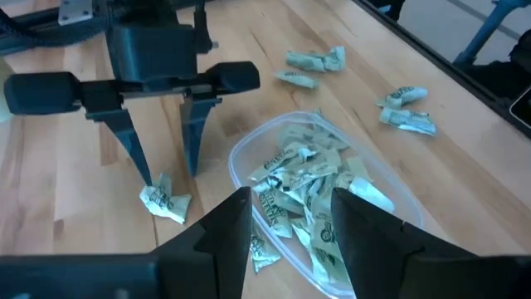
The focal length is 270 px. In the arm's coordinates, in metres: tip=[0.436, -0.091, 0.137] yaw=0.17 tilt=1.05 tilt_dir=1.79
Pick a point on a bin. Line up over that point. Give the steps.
Bin: at (390, 203)
Going straight down, the gripper lands at: (294, 281)
Offset right in the picture ≈ 0.073 m
Offset up in the picture ≈ 0.041 m
Picture right, in the arm's axes = (cos(yaw), sin(yaw)) = (cos(0.17), sin(0.17)) = (0.986, 0.169)
Picture up, in the arm's axes = (-sin(yaw), cos(yaw)) = (-0.169, 0.986)
Move = offset right × picture right + offset up × picture up = 0.073 × (0.986, 0.169) + 0.041 × (-0.169, 0.986) = (0.065, 0.053) m
New position = tip + move = (0.436, -0.091) + (0.065, 0.053) = (0.501, -0.038) m
Length of the move = √(0.065² + 0.053²) = 0.084 m
Lined up already (within 0.02 m)? 0.084 ≥ 0.02, so no
